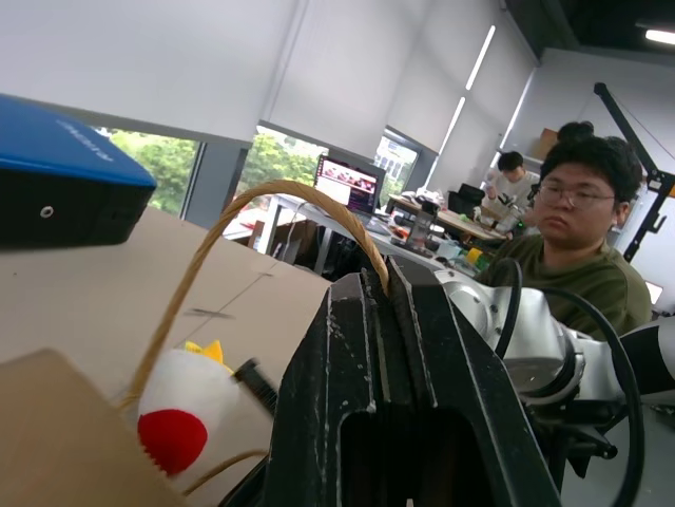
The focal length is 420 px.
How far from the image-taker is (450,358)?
62 millimetres

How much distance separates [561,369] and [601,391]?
4.8 cm

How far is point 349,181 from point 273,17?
0.65 meters

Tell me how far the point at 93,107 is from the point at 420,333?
3.430 feet

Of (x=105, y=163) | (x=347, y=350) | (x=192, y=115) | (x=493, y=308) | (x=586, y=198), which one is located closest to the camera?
(x=347, y=350)

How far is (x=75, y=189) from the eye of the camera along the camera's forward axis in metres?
0.45

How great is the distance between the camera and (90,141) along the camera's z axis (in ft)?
1.75

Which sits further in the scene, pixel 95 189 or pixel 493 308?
pixel 95 189

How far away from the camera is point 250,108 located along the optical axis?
4.691 feet

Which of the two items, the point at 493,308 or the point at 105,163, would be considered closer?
the point at 493,308

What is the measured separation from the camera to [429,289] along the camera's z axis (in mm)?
75

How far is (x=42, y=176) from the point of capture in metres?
0.41

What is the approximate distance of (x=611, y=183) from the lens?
82.3cm

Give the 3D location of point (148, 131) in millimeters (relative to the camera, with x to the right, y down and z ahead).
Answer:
(-487, -318, 1061)

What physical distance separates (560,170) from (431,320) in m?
0.93

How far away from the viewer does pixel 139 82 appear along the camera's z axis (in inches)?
38.53

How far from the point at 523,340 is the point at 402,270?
213 mm

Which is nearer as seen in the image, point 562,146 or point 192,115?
point 562,146

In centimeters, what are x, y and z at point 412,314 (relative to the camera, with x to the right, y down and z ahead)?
(1.2, 0.9, 6.8)

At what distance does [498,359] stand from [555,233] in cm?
93.9

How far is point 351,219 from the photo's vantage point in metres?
0.09

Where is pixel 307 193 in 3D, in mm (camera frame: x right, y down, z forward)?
(-7, -14, 93)

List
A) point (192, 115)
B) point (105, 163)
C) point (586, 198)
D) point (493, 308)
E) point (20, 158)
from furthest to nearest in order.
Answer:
point (192, 115)
point (586, 198)
point (105, 163)
point (20, 158)
point (493, 308)
